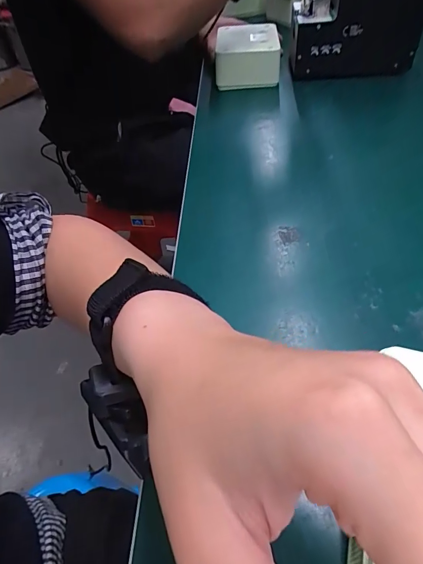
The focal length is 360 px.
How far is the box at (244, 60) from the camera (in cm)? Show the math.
Edge pixels: (248, 23), (248, 88)
Actual size ≈ 11.2 cm
Apparent size = 88 - 23 = 65 px
Depth = focal length × actual size / apparent size = 360 × 11.2 / 65 = 62.0 cm
